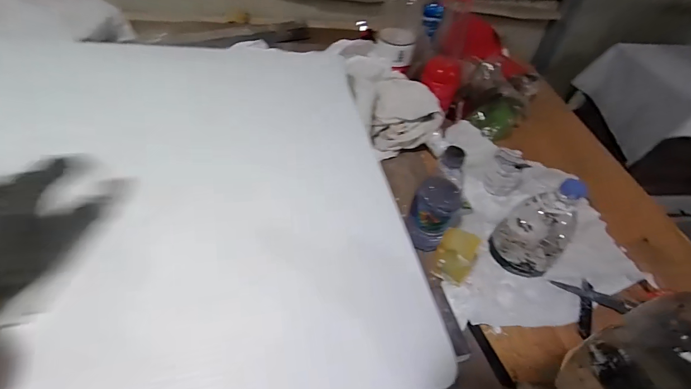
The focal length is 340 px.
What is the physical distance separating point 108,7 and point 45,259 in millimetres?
893

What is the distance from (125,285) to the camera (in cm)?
35.5

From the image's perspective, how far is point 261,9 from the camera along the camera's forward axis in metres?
1.10

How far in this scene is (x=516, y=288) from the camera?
0.54 metres

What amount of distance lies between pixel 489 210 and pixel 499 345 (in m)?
0.25

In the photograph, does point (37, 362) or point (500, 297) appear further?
point (500, 297)

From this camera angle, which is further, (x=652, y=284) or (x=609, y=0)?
(x=609, y=0)

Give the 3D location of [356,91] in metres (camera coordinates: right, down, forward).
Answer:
(0.022, -0.199, 0.658)

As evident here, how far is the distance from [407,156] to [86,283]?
56.9 centimetres

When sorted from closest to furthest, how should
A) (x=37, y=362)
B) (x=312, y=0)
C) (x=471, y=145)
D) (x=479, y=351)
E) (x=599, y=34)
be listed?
1. (x=37, y=362)
2. (x=479, y=351)
3. (x=471, y=145)
4. (x=312, y=0)
5. (x=599, y=34)

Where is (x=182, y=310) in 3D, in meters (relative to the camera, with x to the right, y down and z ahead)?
(-0.189, 0.134, 0.392)

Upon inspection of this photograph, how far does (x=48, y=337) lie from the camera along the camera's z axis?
0.943 ft

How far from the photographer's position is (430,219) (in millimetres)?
519

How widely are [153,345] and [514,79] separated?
3.116ft

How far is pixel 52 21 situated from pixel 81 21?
0.186 ft

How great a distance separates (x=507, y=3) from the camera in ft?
4.51

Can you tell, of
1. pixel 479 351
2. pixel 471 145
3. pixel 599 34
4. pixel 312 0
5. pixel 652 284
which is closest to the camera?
pixel 479 351

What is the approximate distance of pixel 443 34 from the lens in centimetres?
83.1

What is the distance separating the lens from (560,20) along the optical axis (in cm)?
130.3

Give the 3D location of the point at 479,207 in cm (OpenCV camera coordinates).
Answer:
(25.7, 2.4, 65.0)

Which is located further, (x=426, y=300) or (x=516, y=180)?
(x=516, y=180)

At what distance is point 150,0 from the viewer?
1046mm

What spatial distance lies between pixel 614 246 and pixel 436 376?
1.684ft
